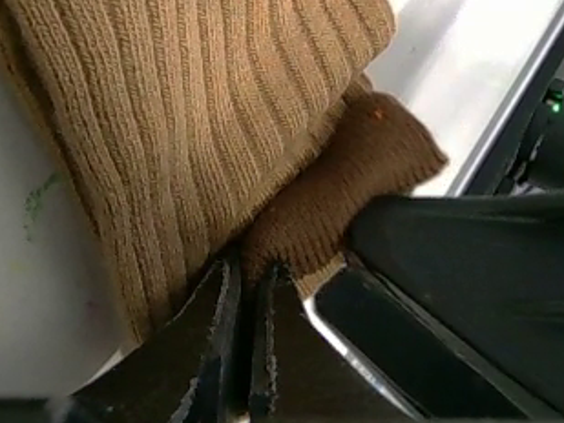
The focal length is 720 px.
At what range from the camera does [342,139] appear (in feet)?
0.503

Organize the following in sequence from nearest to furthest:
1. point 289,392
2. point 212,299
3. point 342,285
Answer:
point 289,392 → point 212,299 → point 342,285

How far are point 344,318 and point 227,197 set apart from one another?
61 millimetres

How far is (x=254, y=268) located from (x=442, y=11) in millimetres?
126

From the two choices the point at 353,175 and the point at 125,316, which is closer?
the point at 125,316

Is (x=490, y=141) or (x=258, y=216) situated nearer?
(x=258, y=216)

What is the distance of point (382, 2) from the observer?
144 mm

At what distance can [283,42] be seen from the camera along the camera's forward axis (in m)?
0.128

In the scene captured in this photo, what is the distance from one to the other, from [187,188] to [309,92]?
32 millimetres

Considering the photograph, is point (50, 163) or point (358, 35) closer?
point (50, 163)

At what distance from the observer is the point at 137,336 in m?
0.129

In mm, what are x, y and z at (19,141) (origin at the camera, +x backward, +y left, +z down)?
(-93, 34, -9)

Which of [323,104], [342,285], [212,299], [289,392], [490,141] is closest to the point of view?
[289,392]

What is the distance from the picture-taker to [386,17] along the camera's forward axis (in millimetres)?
145

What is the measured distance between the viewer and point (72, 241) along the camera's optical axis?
0.112 meters

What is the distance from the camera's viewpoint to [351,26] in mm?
139

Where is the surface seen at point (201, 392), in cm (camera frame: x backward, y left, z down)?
(-8.2, 0.9, 2.1)

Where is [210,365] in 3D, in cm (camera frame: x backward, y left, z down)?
(-9.1, 0.9, 1.9)

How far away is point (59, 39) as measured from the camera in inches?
3.34

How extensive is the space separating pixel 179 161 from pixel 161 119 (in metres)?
0.010

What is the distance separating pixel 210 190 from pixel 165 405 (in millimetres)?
55

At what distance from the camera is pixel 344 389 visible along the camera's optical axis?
8.2cm

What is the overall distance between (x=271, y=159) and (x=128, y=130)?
0.128ft
